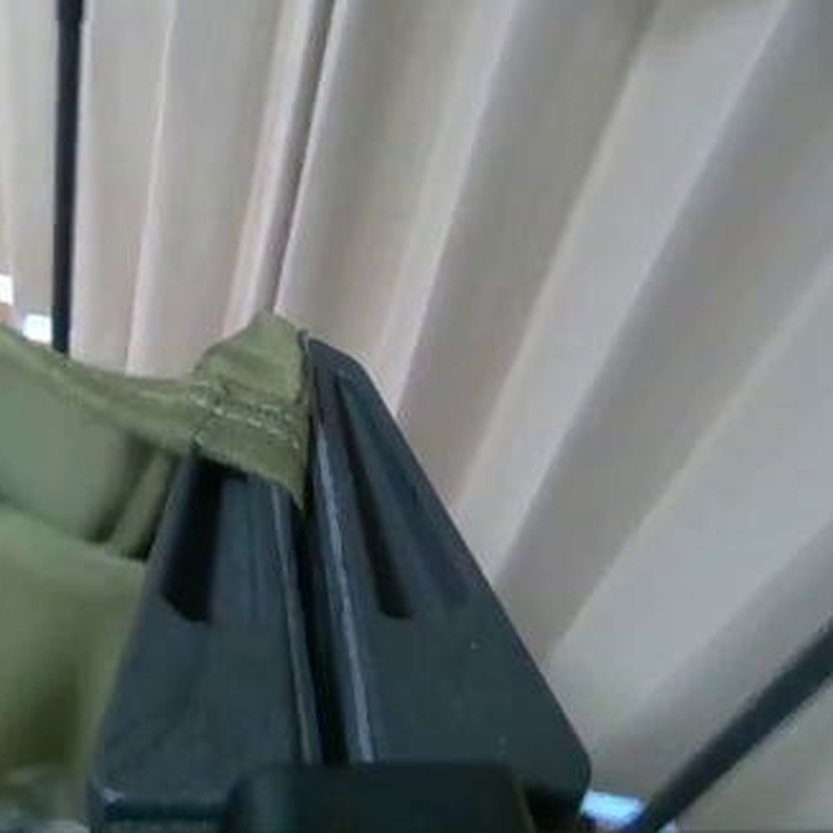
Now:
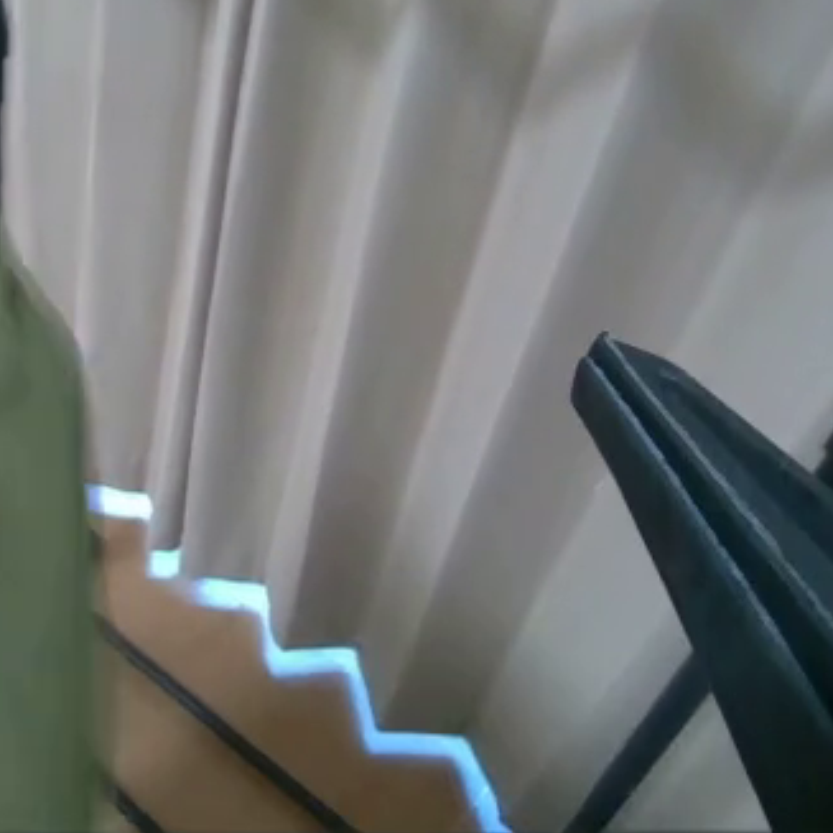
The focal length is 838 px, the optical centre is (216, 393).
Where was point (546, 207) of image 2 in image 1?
[665, 141]
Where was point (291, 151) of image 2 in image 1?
[385, 76]
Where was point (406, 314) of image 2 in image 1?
[500, 254]
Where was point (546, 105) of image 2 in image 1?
[676, 27]
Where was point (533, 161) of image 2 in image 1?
[656, 90]
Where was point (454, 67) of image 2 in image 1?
out of view
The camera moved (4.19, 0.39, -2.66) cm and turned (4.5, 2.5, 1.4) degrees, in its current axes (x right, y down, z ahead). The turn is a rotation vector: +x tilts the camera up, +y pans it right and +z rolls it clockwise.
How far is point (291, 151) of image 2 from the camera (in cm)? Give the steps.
Match in image 1: (385, 76)
Lens distortion: small
Corrected for the turn = (385, 76) rotated by (-4.5, -2.5, -1.4) degrees = (337, 148)
Parallax in x = 337 - 291 = 46 px
Pixels from centre = 337 - 216 = 121 px
Depth = (focal length * move right - pixels from centre * move ahead) / parallax = (838 * 4.19 - 121 * (-2.66)) / 46 = (3511.22 - (-321.86)) / 46 = 3833.08 / 46 = 83.3 cm
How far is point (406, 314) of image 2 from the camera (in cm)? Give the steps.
Match in image 1: (500, 254)
Lens distortion: small
Corrected for the turn = (500, 254) rotated by (-4.5, -2.5, -1.4) degrees = (455, 316)
Parallax in x = 455 - 406 = 49 px
Pixels from centre = 455 - 216 = 239 px
Depth = (focal length * move right - pixels from centre * move ahead) / parallax = (838 * 4.19 - 239 * (-2.66)) / 49 = (3511.22 - (-635.74)) / 49 = 4146.96 / 49 = 84.6 cm
